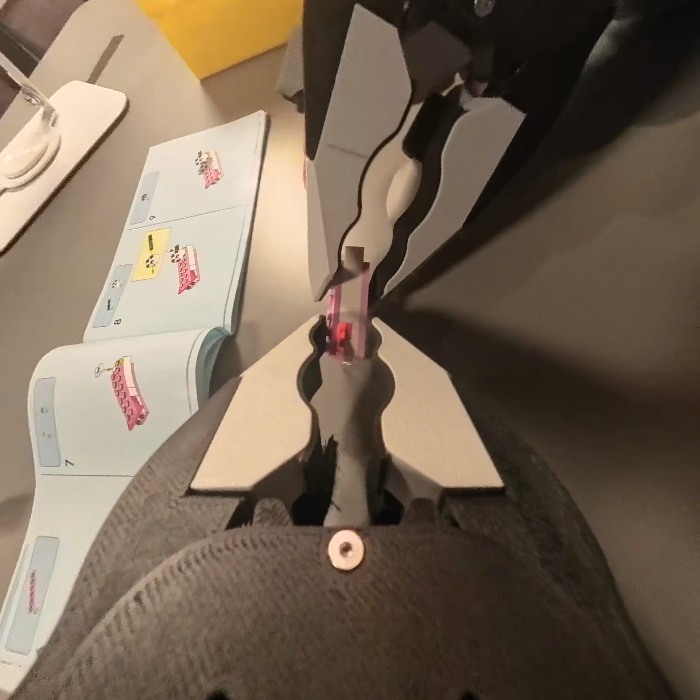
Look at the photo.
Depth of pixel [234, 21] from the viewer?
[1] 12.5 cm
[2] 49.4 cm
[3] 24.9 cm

[3] 24.9 cm

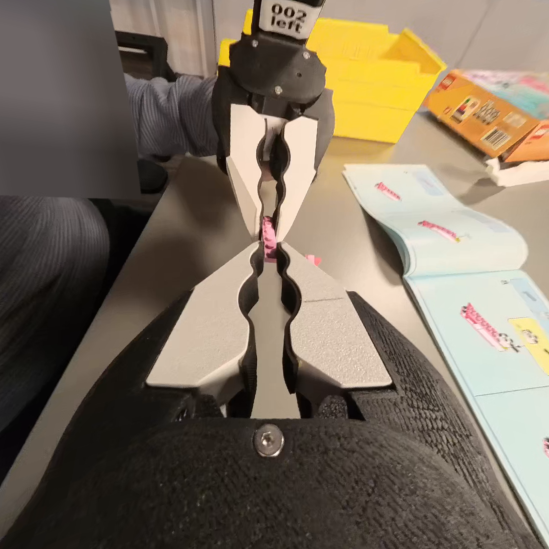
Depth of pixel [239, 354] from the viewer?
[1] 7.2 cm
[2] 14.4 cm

[1] 7.2 cm

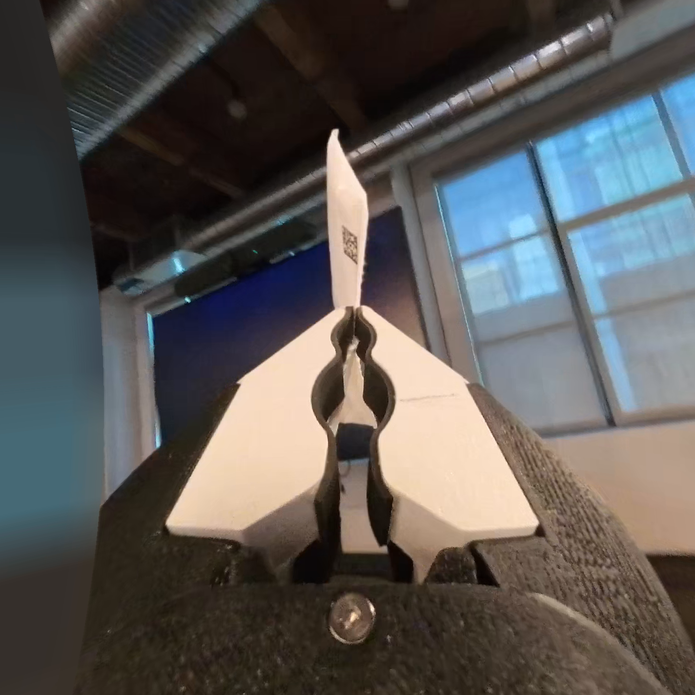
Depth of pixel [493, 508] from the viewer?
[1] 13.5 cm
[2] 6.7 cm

[2] 6.7 cm

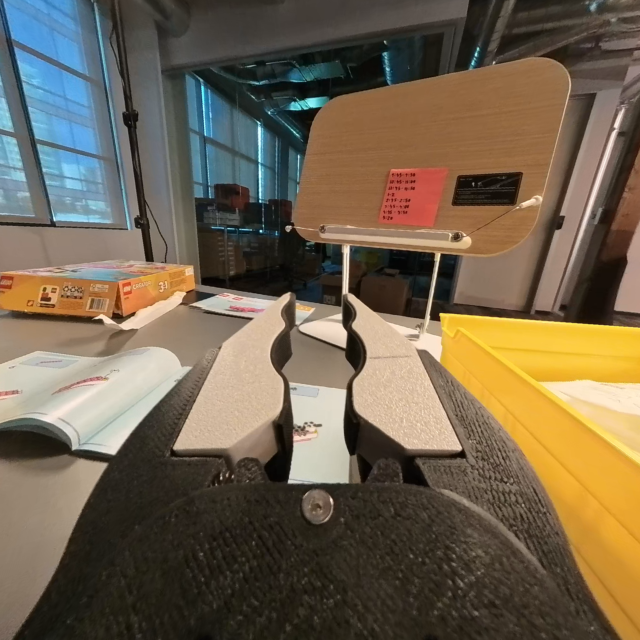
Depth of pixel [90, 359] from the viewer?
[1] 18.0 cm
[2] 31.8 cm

[2] 31.8 cm

